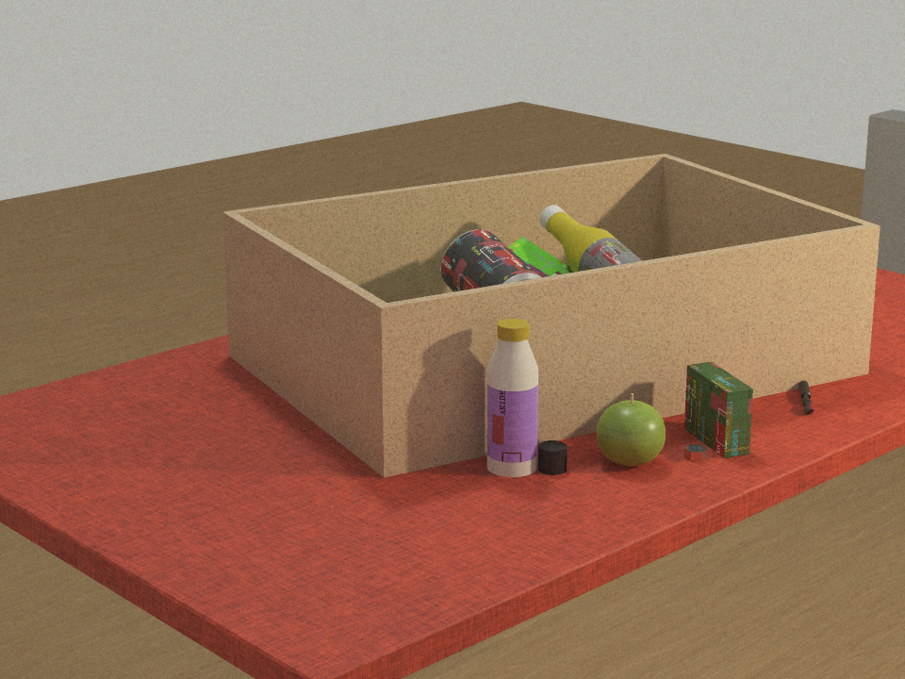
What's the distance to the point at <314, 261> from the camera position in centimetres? ~175 cm
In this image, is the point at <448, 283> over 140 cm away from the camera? yes
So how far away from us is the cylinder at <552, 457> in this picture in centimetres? ~166 cm
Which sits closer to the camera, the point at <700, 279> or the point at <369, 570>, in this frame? the point at <369, 570>
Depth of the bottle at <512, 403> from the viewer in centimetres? ~164 cm
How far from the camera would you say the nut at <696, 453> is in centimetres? ~169 cm
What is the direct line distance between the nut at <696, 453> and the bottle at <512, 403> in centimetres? ~20 cm
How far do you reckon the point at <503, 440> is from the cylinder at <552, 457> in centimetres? ~5 cm
